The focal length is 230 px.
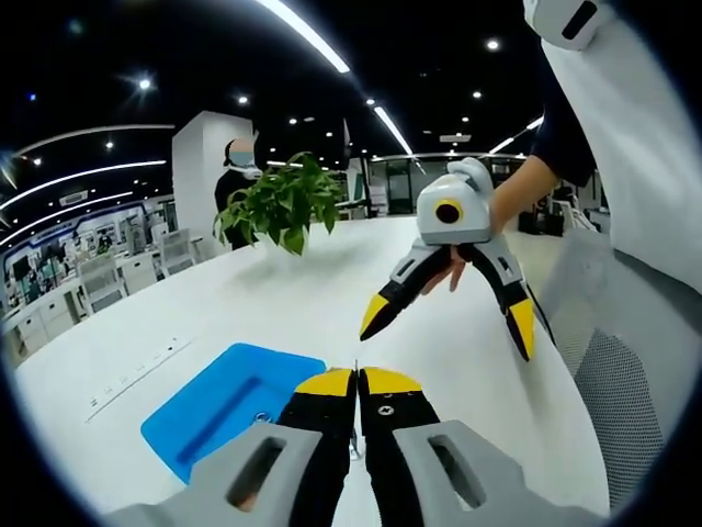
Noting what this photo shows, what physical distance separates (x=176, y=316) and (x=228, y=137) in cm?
343.3

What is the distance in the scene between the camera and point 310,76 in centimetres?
250.1

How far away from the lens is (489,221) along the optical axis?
196mm

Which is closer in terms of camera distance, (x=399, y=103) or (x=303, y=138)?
(x=399, y=103)

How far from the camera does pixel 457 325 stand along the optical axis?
1.052ft

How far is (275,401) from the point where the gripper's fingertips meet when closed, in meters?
0.159

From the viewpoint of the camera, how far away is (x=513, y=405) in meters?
0.159

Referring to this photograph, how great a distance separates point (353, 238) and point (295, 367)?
0.880m

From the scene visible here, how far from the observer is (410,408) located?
0.222 feet

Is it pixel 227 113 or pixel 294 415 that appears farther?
pixel 227 113

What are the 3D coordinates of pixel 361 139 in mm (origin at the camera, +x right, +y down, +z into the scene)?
(128, -2991, 5024)

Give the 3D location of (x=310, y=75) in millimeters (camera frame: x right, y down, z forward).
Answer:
(-652, -2729, 2479)

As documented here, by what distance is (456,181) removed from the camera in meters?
0.197

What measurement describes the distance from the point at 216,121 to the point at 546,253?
580.9cm

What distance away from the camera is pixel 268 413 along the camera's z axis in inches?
7.50

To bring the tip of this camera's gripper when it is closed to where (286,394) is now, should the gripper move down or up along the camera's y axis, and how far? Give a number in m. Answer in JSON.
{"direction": "down", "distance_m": 0.086}

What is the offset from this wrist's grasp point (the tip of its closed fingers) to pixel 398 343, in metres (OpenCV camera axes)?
(0.055, 0.050, 0.186)

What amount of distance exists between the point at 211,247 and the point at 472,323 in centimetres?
322.9

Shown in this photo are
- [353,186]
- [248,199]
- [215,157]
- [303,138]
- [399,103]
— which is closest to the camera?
[248,199]

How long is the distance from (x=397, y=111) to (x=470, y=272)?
15.547ft

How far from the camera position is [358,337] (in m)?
0.327

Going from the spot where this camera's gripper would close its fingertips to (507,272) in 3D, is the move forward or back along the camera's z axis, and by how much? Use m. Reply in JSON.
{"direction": "forward", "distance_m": 0.059}

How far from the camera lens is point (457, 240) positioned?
0.220 metres

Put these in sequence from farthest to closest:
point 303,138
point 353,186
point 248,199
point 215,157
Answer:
point 303,138
point 215,157
point 353,186
point 248,199

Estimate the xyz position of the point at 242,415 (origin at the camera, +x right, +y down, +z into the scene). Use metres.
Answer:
(-0.119, 0.159, 0.185)

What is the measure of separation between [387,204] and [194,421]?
18.778 ft

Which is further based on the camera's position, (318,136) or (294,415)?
(318,136)
